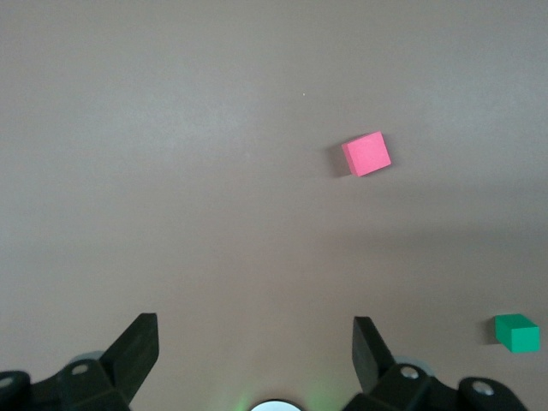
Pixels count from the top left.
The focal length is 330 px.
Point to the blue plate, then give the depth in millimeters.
This photo doesn't show any blue plate.
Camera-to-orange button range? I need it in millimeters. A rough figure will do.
The camera can't see the orange button from here.
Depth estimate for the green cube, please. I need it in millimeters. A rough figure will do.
612 millimeters from the camera.
